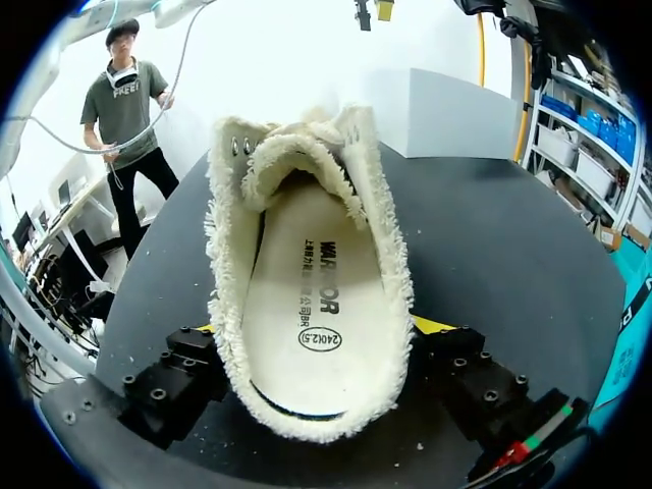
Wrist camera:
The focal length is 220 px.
Input: What's the 3D distance the shoe at pixel (311, 286) to the spot at (285, 60)?
Output: The spot at (285, 60) lies at a distance from the shoe at pixel (311, 286) of about 48.0 inches.
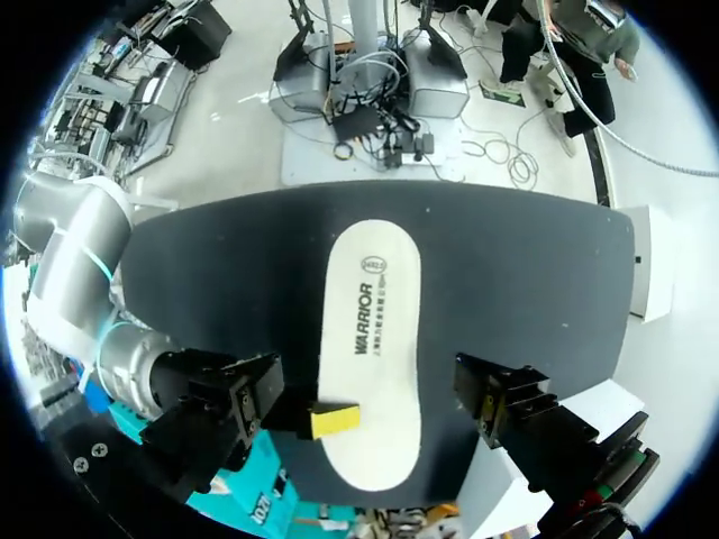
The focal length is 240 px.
Input: What's the 3D distance the spot at (382, 239) to the insole at pixel (371, 338)?
Output: The insole at pixel (371, 338) lies at a distance from the spot at (382, 239) of about 2.8 inches.
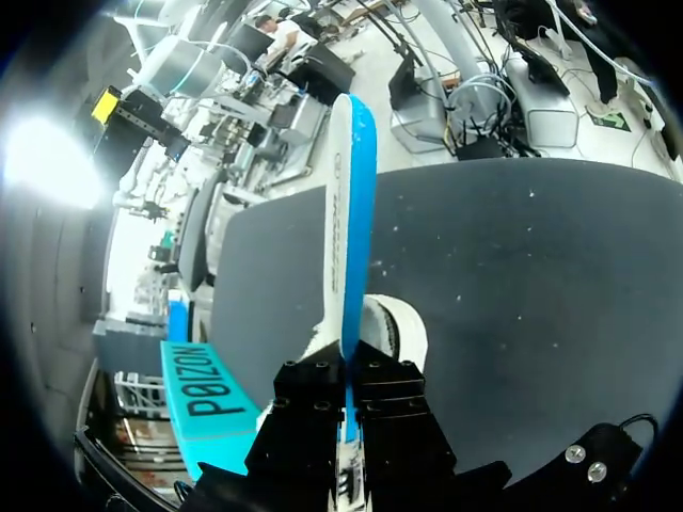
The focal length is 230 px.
Input: What's the 3D distance the shoe at pixel (396, 325) to the spot at (310, 335)?
Output: The spot at (310, 335) lies at a distance from the shoe at pixel (396, 325) of about 5.7 inches.
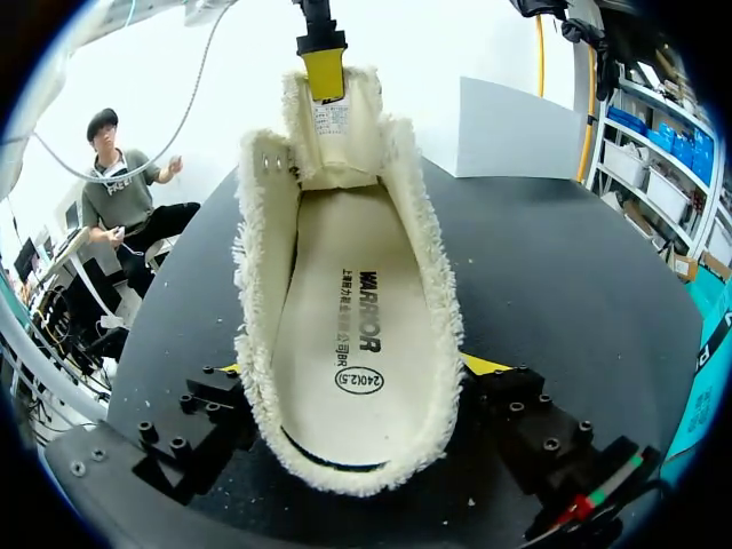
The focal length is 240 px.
Input: What's the 3D distance the single insole at pixel (349, 332) to the spot at (321, 219)?
Output: The spot at (321, 219) lies at a distance from the single insole at pixel (349, 332) of about 3.1 inches.
